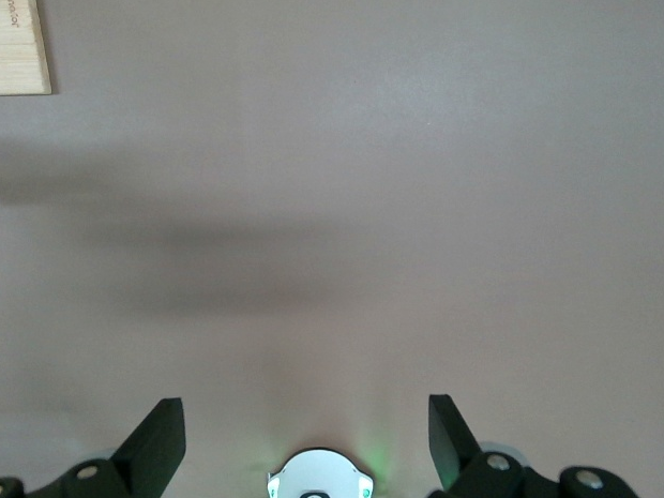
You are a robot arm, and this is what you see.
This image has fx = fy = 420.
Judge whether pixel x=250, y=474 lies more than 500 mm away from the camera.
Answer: Yes
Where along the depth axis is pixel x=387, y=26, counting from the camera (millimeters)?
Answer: 569 mm
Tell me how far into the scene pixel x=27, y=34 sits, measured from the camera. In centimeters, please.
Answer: 58.0 cm
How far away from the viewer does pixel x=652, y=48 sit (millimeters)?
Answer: 561 mm
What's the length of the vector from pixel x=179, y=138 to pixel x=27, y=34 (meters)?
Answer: 0.244 m
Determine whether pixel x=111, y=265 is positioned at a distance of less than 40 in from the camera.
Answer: Yes
